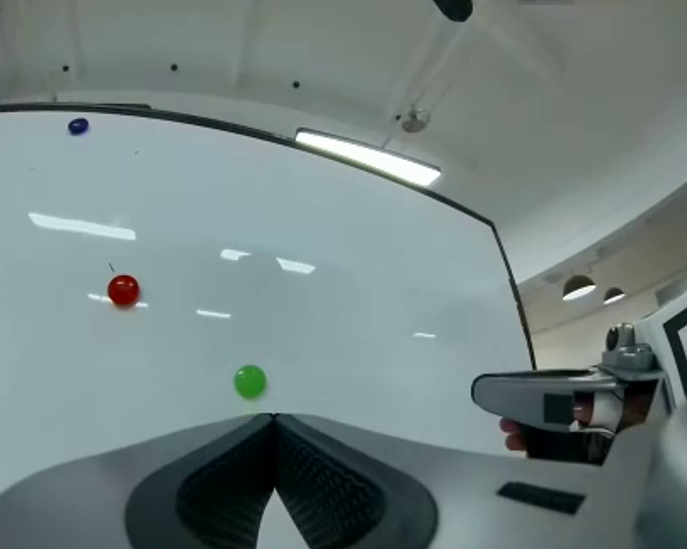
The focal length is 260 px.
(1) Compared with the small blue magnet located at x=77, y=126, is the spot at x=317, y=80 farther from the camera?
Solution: Yes.
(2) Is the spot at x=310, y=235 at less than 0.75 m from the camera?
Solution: Yes.
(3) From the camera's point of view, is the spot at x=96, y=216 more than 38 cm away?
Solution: No.
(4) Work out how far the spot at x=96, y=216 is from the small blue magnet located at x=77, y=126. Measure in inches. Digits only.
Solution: 6.6
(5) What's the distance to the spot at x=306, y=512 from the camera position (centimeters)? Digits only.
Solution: 7.1
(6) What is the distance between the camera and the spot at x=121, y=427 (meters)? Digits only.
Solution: 0.136
